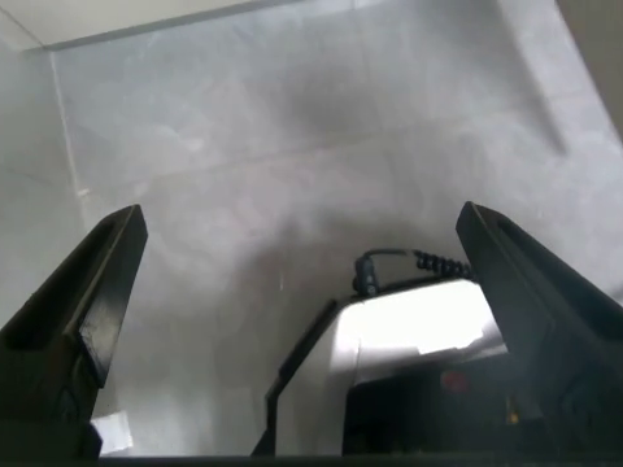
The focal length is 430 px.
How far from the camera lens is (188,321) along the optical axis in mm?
724

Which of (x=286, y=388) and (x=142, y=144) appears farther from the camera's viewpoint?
(x=142, y=144)

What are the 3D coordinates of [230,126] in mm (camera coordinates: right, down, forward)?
(-150, -195, 749)

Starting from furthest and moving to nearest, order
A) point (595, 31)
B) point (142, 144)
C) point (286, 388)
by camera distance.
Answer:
point (142, 144) → point (595, 31) → point (286, 388)

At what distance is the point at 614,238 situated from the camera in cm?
79.9

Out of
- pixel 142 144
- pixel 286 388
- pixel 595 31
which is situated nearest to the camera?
pixel 286 388

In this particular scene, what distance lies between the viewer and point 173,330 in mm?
720

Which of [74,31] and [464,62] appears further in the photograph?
[464,62]

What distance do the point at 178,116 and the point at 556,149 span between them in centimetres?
69.6

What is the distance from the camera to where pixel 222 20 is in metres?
0.741

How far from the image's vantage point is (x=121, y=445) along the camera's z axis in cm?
67.9

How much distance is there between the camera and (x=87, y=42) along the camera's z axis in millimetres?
708

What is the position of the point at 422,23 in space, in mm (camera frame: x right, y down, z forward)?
(203, -389, 792)

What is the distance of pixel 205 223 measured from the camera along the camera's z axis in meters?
0.735

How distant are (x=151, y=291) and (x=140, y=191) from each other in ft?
0.594

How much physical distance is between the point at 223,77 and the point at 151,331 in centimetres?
47.8

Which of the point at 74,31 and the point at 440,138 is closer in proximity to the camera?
the point at 74,31

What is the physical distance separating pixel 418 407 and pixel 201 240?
44.1 centimetres

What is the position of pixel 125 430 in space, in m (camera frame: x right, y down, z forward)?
(-0.329, 0.347, 0.693)

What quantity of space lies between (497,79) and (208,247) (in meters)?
0.619

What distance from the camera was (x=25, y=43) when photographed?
571mm

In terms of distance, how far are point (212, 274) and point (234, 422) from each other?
266mm

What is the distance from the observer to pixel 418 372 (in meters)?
0.529
